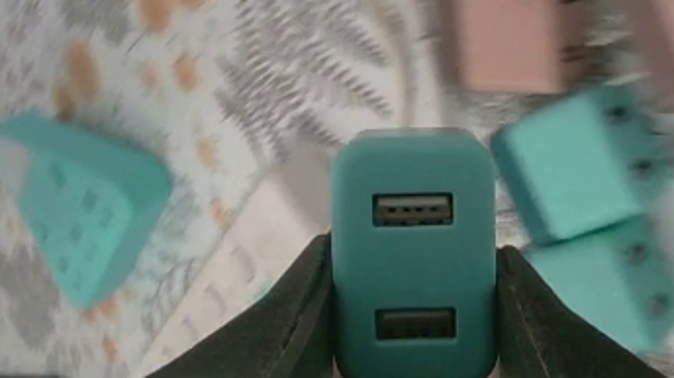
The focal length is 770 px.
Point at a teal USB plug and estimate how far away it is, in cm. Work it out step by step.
Position in the image: (412, 190)
Endpoints: (334, 260), (494, 258)
Size in the image = √((494 − 334)² + (260 − 258)²) = 160 px
Actual size ≈ 2.5 cm
Distance from the camera = focal length × actual size ÷ size in the image = 770 × 2.5 ÷ 160 = 12.0 cm
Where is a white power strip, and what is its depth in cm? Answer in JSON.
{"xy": [285, 210], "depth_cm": 32.9}
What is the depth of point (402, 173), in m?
0.119
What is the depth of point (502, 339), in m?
0.109
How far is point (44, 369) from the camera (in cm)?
70.3
